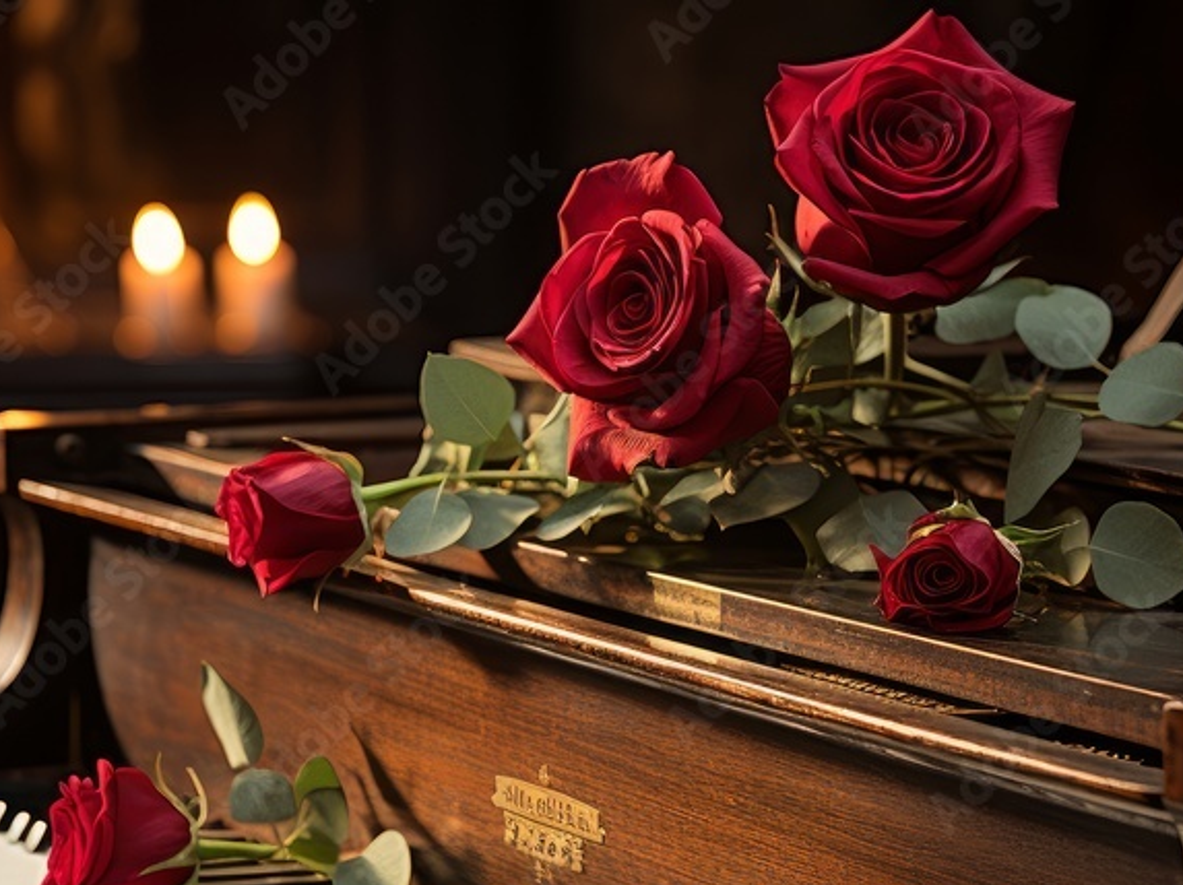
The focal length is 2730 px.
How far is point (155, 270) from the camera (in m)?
5.293
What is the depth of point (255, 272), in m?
5.281
